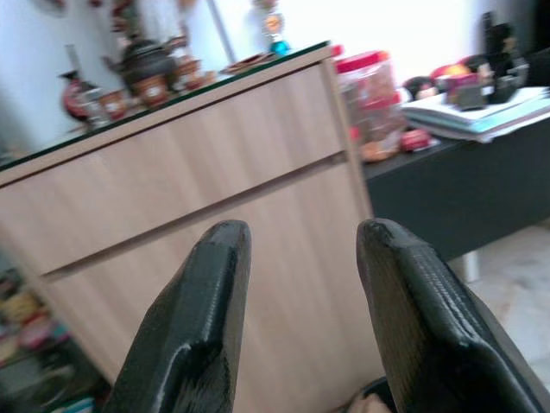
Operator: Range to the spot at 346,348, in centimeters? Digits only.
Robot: 80.2
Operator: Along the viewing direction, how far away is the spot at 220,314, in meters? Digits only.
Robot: 0.060
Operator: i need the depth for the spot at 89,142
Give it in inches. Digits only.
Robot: 19.8
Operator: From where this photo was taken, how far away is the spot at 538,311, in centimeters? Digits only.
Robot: 100.9
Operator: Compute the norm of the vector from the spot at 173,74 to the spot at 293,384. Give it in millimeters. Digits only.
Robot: 702
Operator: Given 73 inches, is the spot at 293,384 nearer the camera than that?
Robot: yes
